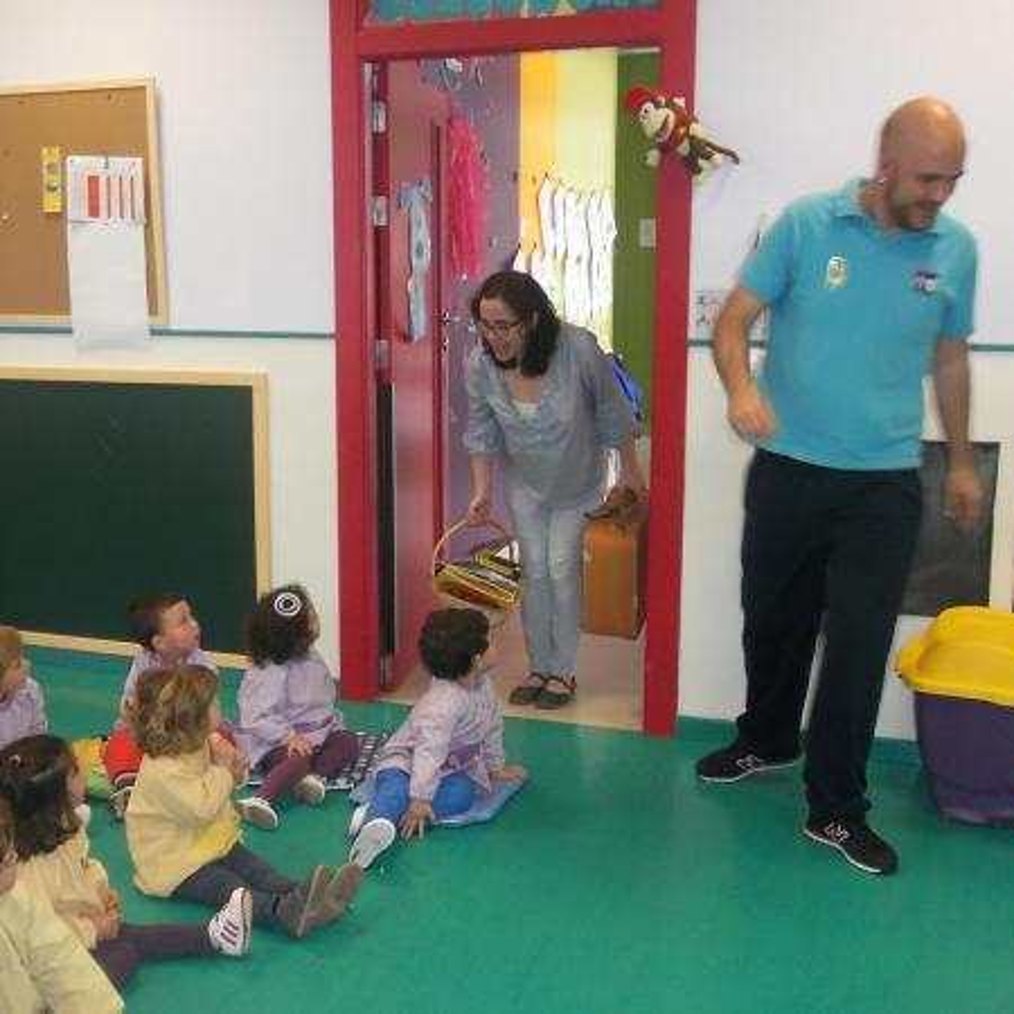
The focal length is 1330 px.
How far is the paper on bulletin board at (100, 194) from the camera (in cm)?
419.5
